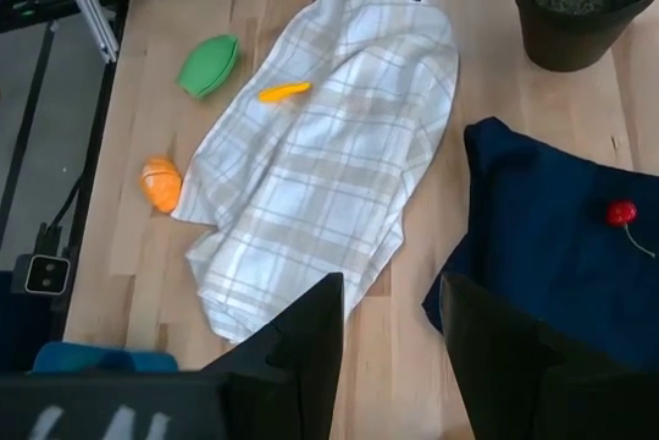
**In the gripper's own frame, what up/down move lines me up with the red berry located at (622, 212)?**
Down 54 mm.

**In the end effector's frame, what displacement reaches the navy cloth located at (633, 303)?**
Right 213 mm, down 122 mm, forward 181 mm.

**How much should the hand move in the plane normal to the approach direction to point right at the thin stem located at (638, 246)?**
Right 223 mm, down 81 mm.

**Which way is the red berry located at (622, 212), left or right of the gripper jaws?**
Right.

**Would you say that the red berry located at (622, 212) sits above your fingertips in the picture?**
Yes.

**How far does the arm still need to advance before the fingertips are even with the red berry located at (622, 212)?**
214 mm.

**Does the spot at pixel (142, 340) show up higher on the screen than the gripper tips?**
No.

